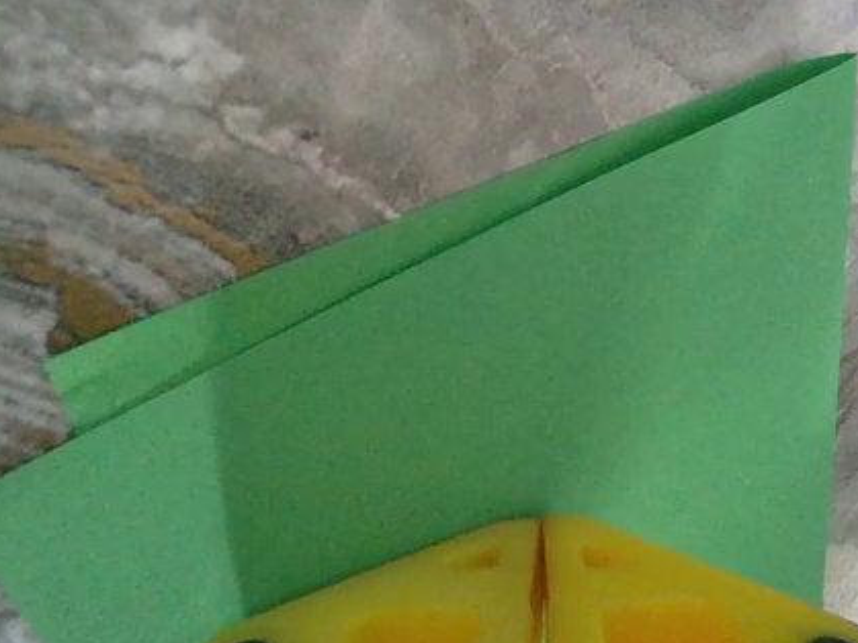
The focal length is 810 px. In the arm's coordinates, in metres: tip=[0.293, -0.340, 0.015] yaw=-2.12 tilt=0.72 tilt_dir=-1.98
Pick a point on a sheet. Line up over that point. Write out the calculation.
Sheet: at (533, 320)
Where the gripper would land: (533, 561)
Gap right in the image ≈ -0.001 m
Gap up in the image ≈ 0.032 m
Image right, in the arm's axes = (cos(yaw), sin(yaw)) = (cos(-2.12), sin(-2.12)) = (-0.522, -0.853)
Image up, in the arm's axes = (-sin(yaw), cos(yaw)) = (0.853, -0.522)
Move = gap right × image right + gap up × image up = -0.001 × (-0.522, -0.853) + 0.032 × (0.853, -0.522) = (0.028, -0.016) m
Target = tip + move = (0.293, -0.340) + (0.028, -0.016) = (0.321, -0.356) m
Length of the move = √(0.028² + (-0.016)²) = 0.032 m
Lined up to begin with (within 0.02 m)? 0.032 ≥ 0.02, so no
